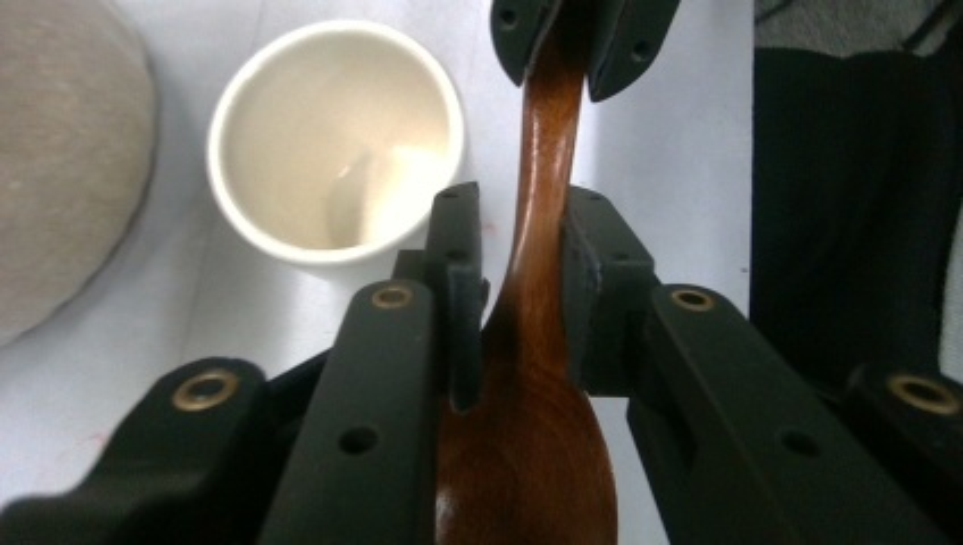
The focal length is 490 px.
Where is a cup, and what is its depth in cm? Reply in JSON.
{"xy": [335, 139], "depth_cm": 16.5}
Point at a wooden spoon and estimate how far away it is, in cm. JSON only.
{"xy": [525, 487], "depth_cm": 9.2}
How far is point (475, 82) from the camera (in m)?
0.195
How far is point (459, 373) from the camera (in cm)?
8.2
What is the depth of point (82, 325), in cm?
18.6
